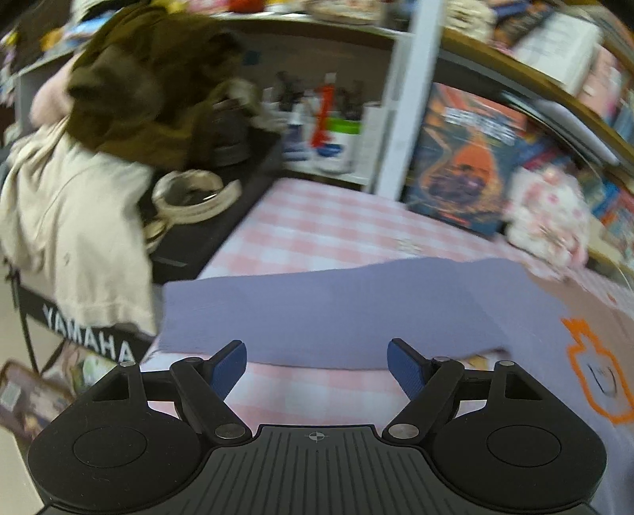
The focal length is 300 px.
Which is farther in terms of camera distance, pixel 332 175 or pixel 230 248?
pixel 332 175

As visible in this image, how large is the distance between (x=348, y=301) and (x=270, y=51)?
2.283ft

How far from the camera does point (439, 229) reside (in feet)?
1.445

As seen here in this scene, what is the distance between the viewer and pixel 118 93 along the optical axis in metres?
0.218

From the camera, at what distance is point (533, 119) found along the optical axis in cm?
40.6

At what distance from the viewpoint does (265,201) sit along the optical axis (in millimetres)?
407

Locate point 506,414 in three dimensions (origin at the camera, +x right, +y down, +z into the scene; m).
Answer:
(0.048, 0.036, 0.059)

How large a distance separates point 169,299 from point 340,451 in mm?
214

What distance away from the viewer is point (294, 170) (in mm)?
554

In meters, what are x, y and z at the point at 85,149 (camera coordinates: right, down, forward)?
(-0.281, -0.150, 0.252)

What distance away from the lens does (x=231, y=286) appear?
0.254m

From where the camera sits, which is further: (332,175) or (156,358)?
(332,175)

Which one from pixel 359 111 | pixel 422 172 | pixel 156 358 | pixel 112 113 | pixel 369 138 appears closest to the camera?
pixel 156 358

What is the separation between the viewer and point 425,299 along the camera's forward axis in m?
0.270

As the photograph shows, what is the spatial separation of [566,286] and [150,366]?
1.895 ft

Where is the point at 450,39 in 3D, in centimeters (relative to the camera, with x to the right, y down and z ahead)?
(21.9, -38.7, 33.7)

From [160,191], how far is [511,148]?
518 mm

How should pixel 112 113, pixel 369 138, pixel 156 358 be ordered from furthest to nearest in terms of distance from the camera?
pixel 369 138 → pixel 112 113 → pixel 156 358

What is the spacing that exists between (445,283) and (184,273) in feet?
0.864

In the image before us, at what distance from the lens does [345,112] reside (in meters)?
0.590

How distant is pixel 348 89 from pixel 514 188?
1.429 feet

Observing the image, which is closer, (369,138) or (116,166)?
(116,166)

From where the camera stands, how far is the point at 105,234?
0.773 feet
